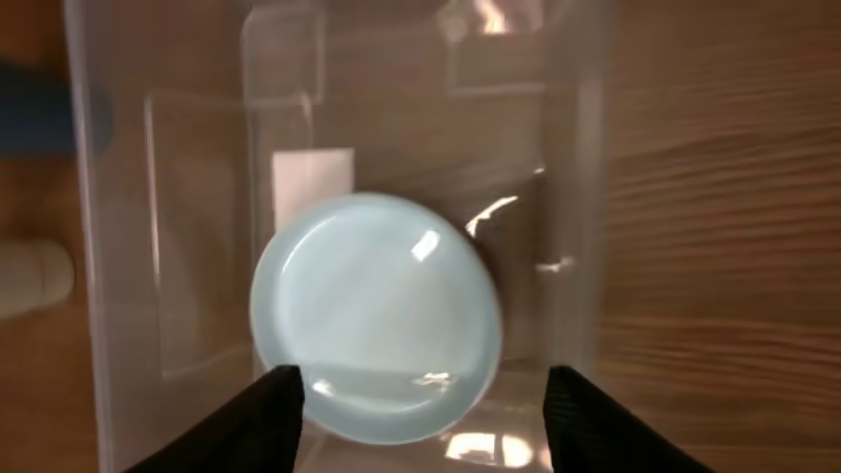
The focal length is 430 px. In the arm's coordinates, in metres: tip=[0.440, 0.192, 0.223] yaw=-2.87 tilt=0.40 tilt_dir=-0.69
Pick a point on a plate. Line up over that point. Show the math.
Plate: at (377, 315)
Where the gripper would land: (492, 252)
Gap right in the picture: about -0.084 m
Gap up in the picture: about -0.049 m
Picture right, in the arm's axes = (cos(yaw), sin(yaw)) = (cos(-2.87), sin(-2.87)) = (-0.963, -0.268)
Picture up, in the arm's axes = (-sin(yaw), cos(yaw)) = (0.268, -0.963)
Move = gap right * picture right + gap up * picture up = -0.084 * (-0.963, -0.268) + (-0.049) * (0.268, -0.963) = (0.068, 0.070) m
New position = tip + move = (0.440, 0.192) + (0.068, 0.070) = (0.508, 0.262) m
Length of the move = sqrt(0.068^2 + 0.070^2) = 0.098 m
Lined up already (within 0.02 m)? 0.098 >= 0.02, so no
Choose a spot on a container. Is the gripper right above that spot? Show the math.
Container: at (132, 263)
Where the gripper would land: (492, 252)
Gap right in the picture: about -0.349 m
Gap up in the picture: about -0.025 m
Picture right, in the arm's axes = (cos(yaw), sin(yaw)) = (cos(-2.87), sin(-2.87)) = (-0.963, -0.268)
Picture up, in the arm's axes = (-sin(yaw), cos(yaw)) = (0.268, -0.963)
Move = gap right * picture right + gap up * picture up = -0.349 * (-0.963, -0.268) + (-0.025) * (0.268, -0.963) = (0.329, 0.118) m
New position = tip + move = (0.440, 0.192) + (0.329, 0.118) = (0.769, 0.310) m
Length of the move = sqrt(0.329^2 + 0.118^2) = 0.350 m
Lined up (within 0.02 m)? 0.350 >= 0.02, so no
